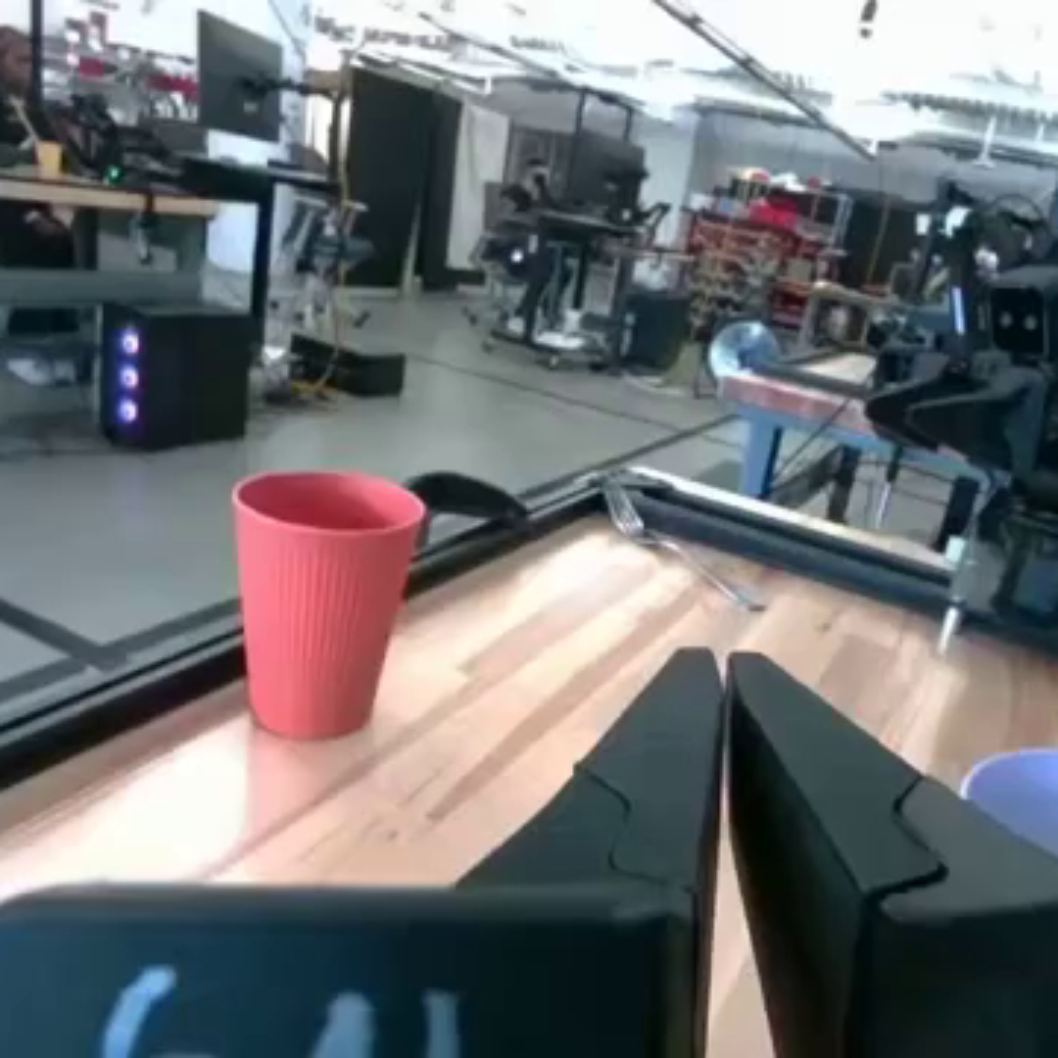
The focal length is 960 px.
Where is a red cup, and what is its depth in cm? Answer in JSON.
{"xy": [301, 650], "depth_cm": 42.2}
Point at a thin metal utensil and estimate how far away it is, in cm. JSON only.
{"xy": [627, 518], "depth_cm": 83.4}
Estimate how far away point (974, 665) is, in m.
0.684
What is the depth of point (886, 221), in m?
4.944
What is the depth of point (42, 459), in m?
3.189
